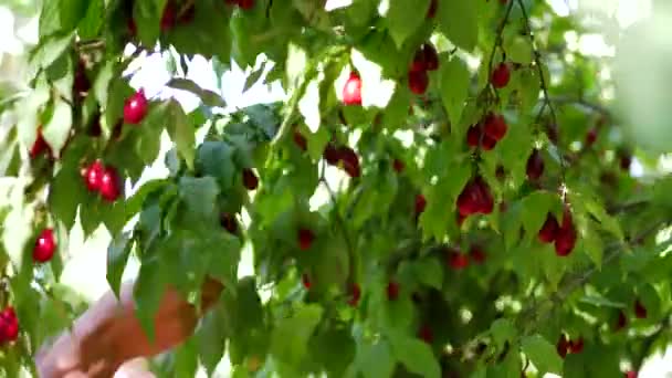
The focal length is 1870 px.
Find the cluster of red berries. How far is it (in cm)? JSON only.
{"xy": [422, 69], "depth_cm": 84.3}
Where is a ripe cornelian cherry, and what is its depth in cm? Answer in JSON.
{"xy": [565, 235], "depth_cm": 88.1}
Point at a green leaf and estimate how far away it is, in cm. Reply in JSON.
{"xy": [149, 294], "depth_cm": 88.3}
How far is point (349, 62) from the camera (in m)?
0.861
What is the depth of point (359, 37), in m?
0.843
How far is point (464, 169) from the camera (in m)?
0.892
